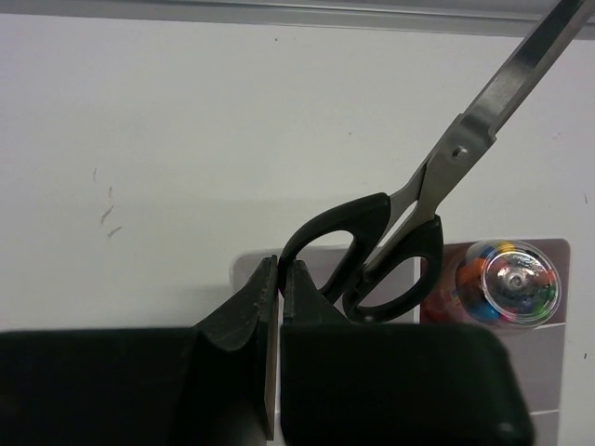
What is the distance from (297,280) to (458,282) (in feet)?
0.35

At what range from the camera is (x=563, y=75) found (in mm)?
430

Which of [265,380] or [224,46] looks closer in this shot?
[265,380]

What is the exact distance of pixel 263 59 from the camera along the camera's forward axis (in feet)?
1.24

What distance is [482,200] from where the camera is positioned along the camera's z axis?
0.36m

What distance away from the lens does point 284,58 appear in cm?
38.3

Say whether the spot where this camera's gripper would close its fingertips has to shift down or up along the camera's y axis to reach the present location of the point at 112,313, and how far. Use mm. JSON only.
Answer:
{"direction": "down", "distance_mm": 53}

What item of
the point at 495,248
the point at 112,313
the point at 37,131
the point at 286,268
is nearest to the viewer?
the point at 286,268

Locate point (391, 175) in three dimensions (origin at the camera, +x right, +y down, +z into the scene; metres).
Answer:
(0.089, -0.048, 0.357)

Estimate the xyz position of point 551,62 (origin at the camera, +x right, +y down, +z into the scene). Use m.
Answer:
(0.066, -0.042, 0.095)

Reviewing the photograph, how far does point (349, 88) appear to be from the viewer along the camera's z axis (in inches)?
15.03

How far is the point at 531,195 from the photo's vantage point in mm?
372

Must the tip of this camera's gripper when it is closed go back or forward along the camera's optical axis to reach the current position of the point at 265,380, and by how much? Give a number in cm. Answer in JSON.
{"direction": "back", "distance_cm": 6.1}

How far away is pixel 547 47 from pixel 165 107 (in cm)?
32.7

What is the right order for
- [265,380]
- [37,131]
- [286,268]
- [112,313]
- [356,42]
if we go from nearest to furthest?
[265,380] < [286,268] < [112,313] < [37,131] < [356,42]

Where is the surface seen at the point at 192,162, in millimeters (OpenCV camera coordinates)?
(-99, -56, 334)

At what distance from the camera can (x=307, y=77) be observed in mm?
379

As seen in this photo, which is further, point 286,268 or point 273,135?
point 273,135

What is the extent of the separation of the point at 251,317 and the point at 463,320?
0.14 metres

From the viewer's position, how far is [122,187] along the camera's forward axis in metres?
0.32

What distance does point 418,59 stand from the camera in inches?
16.02

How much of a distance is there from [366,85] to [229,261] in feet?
0.77

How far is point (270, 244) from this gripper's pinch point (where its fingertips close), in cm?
17.1

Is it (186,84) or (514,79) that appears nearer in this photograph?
(514,79)

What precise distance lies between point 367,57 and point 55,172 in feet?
1.08

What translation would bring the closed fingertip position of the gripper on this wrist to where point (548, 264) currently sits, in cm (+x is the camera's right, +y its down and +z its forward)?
(12.6, 0.1, 2.5)

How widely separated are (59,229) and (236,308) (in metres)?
0.28
